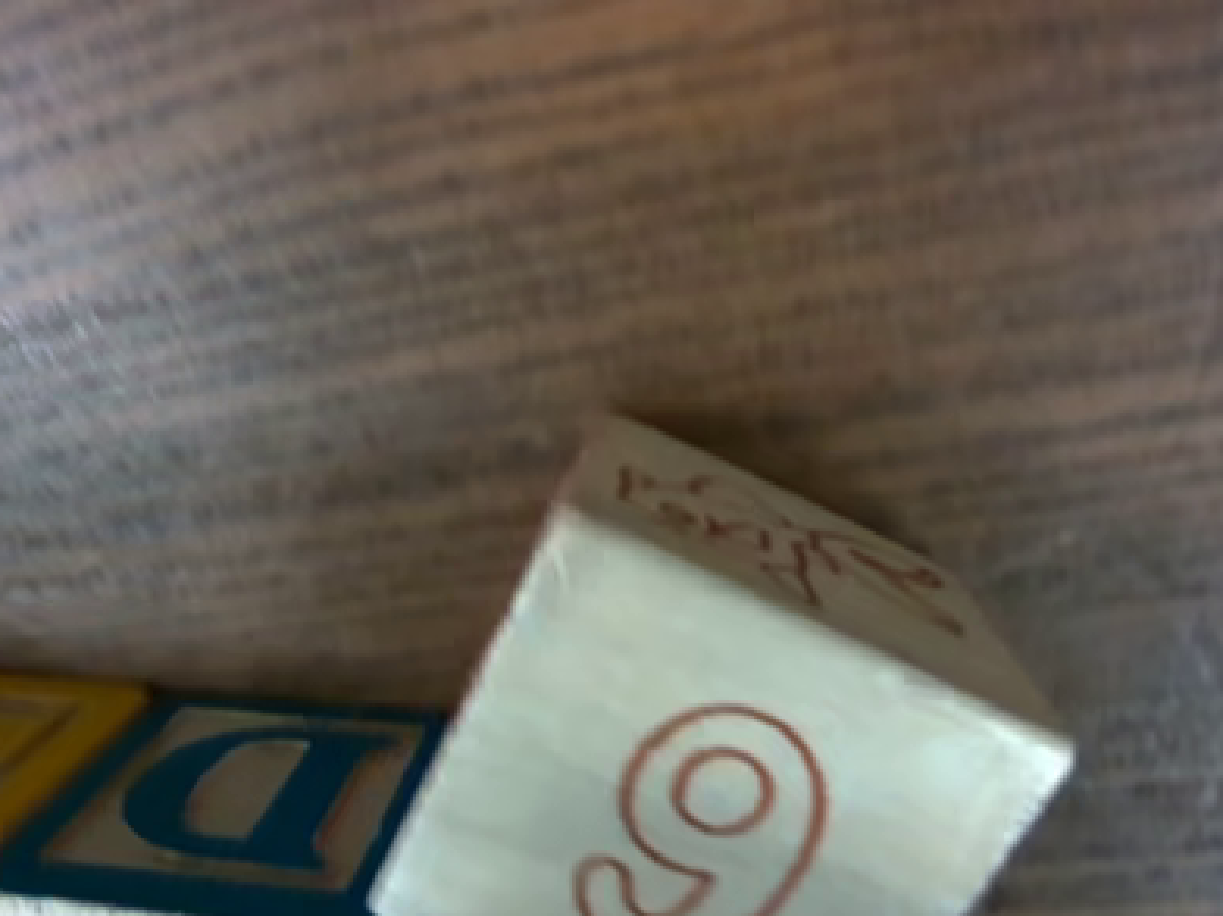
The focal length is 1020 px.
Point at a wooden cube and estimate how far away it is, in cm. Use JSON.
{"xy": [752, 764], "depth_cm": 5.7}
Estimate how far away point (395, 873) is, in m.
0.062
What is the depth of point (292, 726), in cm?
8.8
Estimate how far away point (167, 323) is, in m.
0.083
